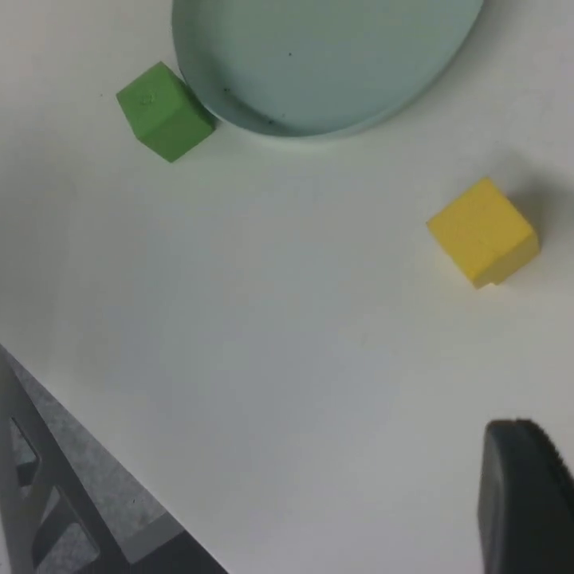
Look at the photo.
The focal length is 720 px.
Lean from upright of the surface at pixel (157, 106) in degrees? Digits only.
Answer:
87
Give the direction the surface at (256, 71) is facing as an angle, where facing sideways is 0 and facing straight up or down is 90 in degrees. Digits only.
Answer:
90
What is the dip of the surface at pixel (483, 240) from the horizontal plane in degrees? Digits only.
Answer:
1
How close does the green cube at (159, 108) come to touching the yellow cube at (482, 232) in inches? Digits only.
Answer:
6.0
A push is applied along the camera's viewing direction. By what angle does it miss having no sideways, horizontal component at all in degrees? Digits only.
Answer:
27
